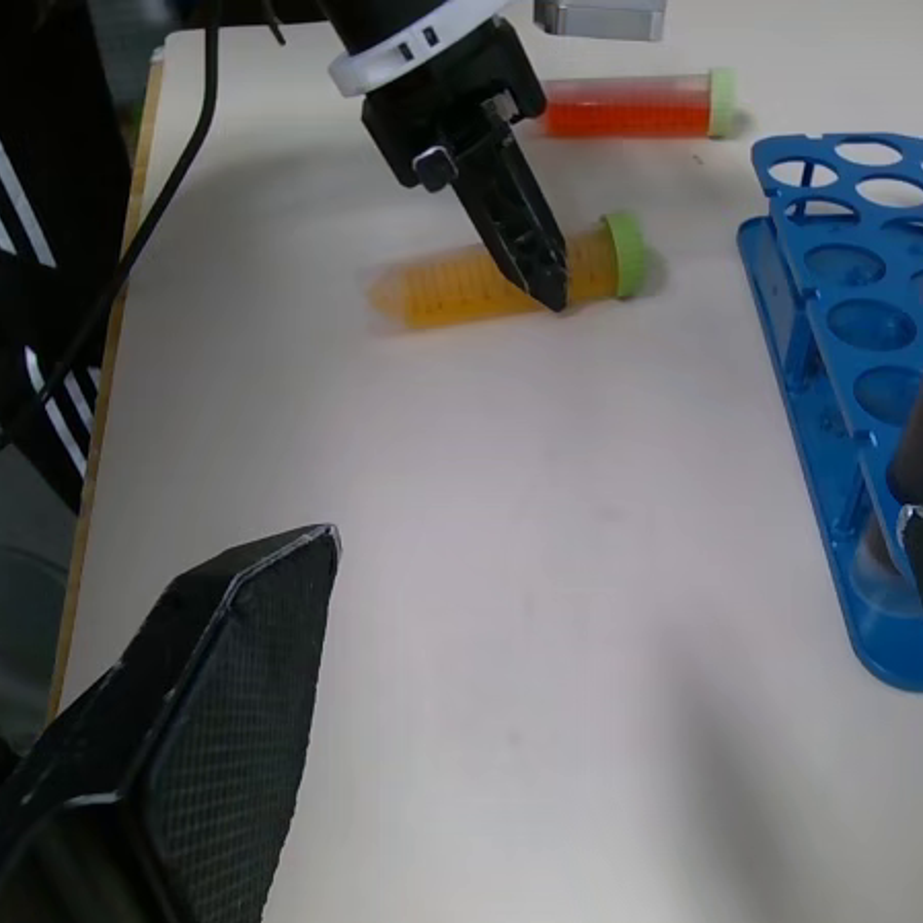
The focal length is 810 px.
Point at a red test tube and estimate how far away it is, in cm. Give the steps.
Location: (623, 105)
Edges: (638, 79), (641, 136)
Size in pixels = sqrt((641 - 638)^2 + (136 - 79)^2) = 57 px
Real size ≈ 3.0 cm
Depth = focal length * real size / size in pixels = 810 * 3.0 / 57 = 42.6 cm
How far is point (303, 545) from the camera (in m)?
0.09
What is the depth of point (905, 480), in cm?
20.7
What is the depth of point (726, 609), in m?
0.24
